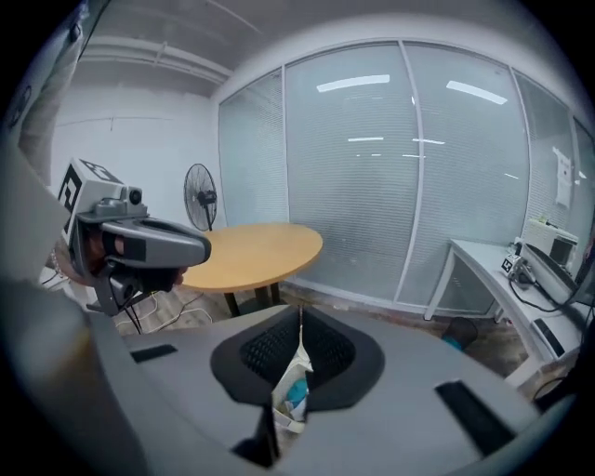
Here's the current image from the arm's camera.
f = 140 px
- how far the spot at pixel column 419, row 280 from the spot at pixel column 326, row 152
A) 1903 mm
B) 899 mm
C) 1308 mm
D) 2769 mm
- C
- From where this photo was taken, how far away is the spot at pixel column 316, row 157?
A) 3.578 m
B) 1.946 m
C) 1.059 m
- C
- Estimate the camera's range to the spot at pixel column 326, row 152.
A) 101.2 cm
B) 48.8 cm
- A
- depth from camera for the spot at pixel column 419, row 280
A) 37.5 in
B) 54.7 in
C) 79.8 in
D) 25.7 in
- A
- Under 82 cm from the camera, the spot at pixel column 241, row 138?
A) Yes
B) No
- B
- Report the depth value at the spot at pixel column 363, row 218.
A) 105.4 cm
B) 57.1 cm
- A
